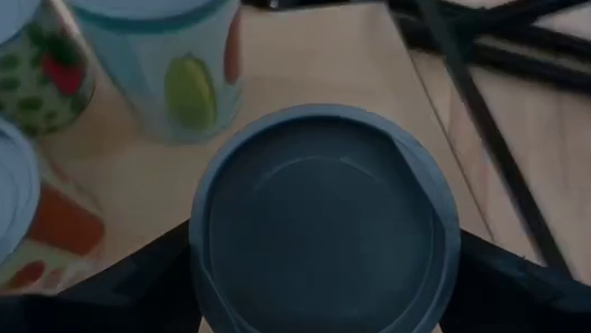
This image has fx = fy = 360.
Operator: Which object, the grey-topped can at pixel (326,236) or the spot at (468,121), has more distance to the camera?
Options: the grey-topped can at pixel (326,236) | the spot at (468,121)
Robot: the spot at (468,121)
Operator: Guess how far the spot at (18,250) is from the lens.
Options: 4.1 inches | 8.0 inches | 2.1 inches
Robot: 4.1 inches
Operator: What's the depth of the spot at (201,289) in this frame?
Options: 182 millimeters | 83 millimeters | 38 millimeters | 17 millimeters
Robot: 83 millimeters
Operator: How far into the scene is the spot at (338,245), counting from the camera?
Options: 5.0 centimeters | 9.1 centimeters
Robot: 9.1 centimeters
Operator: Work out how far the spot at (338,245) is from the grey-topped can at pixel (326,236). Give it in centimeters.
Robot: 0.4 centimeters.
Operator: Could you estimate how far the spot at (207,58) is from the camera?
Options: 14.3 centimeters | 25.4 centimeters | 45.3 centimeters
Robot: 14.3 centimeters
